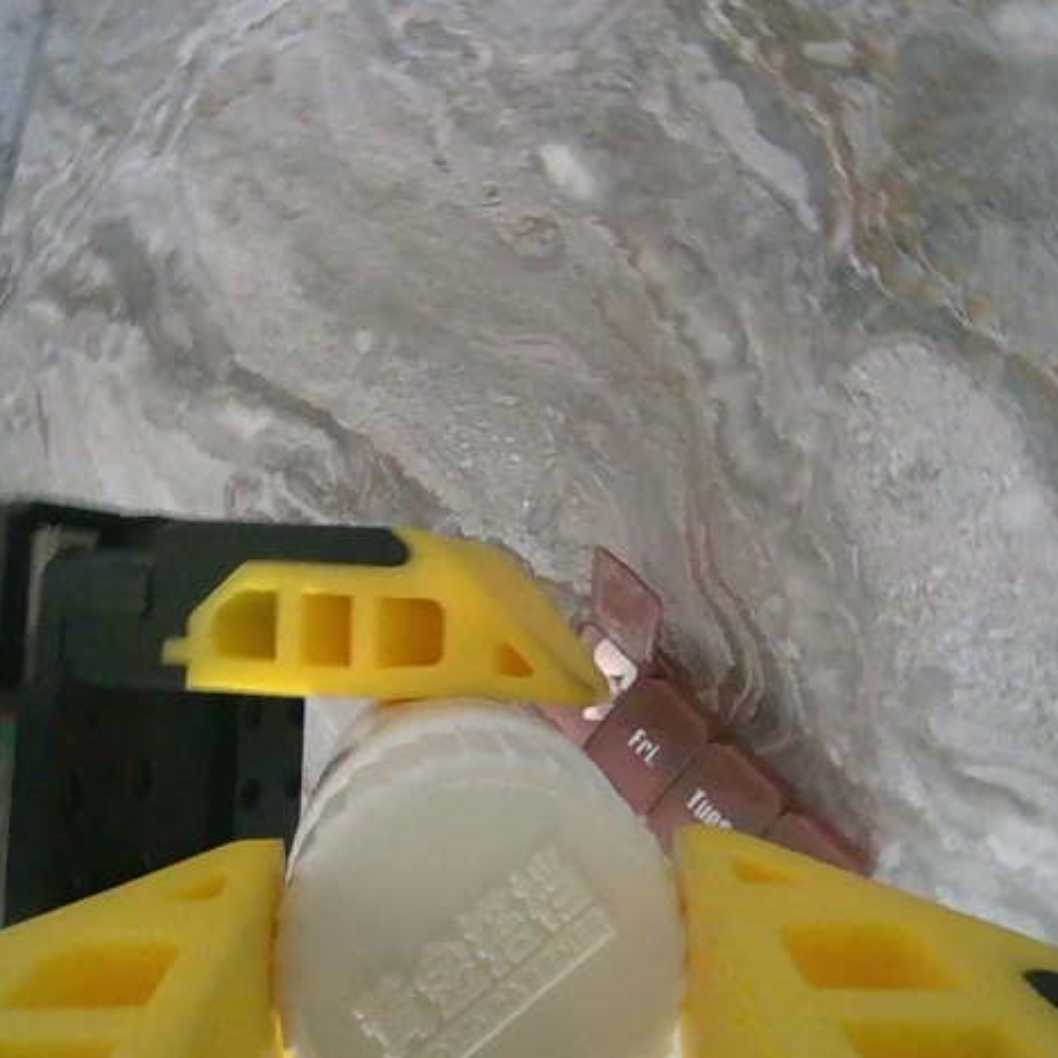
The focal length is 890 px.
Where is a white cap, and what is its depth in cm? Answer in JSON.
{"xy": [481, 934], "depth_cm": 8.0}
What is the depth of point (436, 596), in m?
0.130
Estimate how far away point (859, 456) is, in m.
0.270
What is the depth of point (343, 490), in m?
0.395
